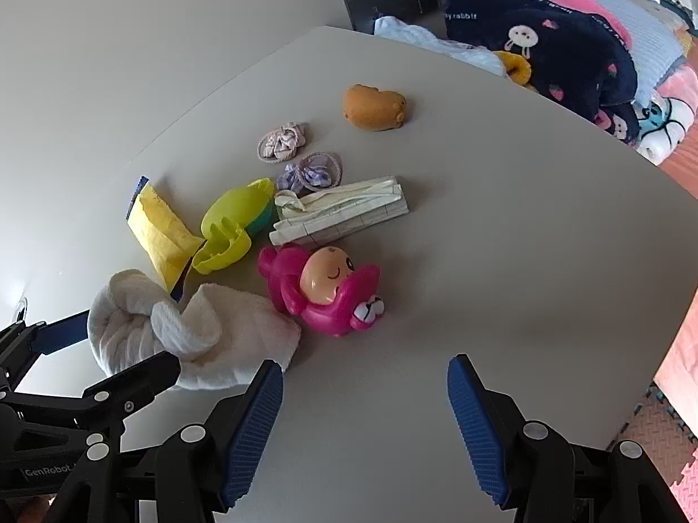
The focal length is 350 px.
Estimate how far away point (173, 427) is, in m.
0.17
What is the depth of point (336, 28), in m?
0.36
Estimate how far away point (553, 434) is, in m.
0.07
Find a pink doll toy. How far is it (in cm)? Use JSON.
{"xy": [319, 287], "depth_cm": 15.1}
